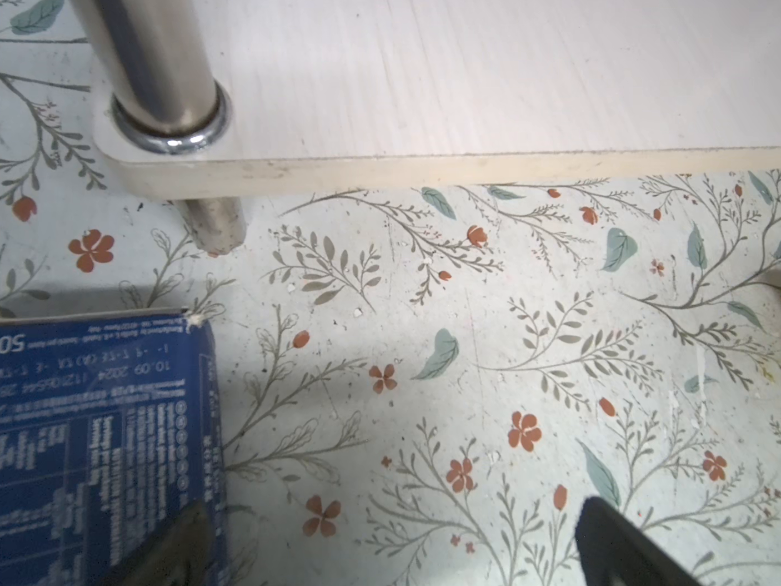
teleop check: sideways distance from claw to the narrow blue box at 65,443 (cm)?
Best guess: 8.9 cm left.
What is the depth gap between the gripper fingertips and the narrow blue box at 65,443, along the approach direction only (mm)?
Around 13 mm to go.
